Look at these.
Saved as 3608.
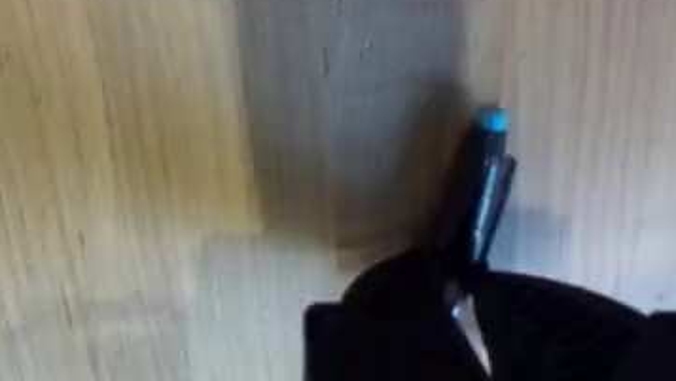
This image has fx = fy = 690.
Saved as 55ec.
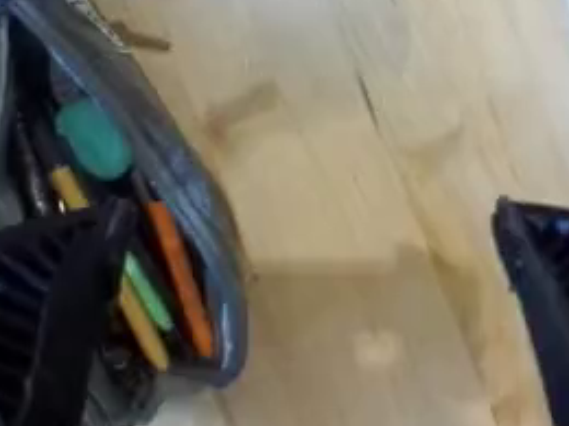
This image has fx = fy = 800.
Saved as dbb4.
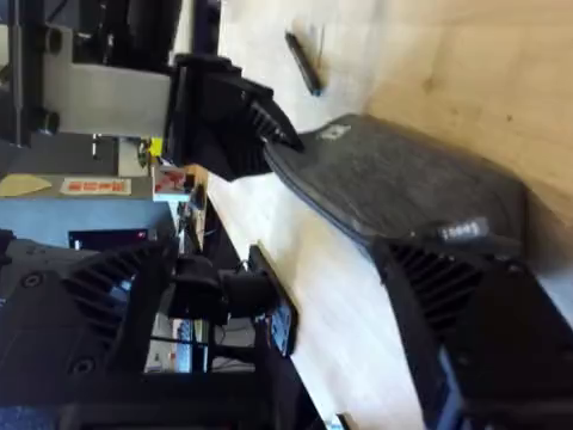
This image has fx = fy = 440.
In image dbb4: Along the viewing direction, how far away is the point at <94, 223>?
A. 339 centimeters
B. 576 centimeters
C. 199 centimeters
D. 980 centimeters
A.
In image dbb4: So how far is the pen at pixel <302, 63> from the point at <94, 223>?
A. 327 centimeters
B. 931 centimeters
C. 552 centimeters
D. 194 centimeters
A.
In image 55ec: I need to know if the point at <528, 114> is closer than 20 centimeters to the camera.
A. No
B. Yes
A.
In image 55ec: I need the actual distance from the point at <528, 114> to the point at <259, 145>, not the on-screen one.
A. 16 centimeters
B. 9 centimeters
A.
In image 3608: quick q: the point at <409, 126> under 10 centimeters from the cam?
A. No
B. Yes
A.
